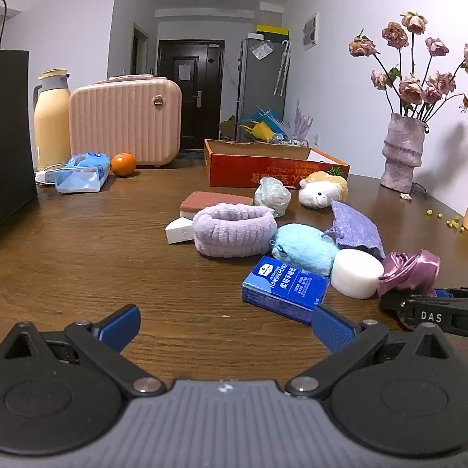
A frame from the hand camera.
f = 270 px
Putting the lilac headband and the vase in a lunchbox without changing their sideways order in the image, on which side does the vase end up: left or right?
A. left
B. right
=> B. right
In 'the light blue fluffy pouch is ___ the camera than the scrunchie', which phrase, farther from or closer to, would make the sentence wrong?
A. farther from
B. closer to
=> B. closer to
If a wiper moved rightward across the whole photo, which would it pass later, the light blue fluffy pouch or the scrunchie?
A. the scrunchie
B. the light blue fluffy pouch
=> A. the scrunchie
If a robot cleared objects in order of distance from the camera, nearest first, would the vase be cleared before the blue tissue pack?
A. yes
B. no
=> B. no
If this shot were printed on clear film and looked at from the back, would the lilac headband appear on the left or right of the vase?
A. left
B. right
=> B. right
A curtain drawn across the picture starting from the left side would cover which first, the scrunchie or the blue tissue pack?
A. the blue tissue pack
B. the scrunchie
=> A. the blue tissue pack
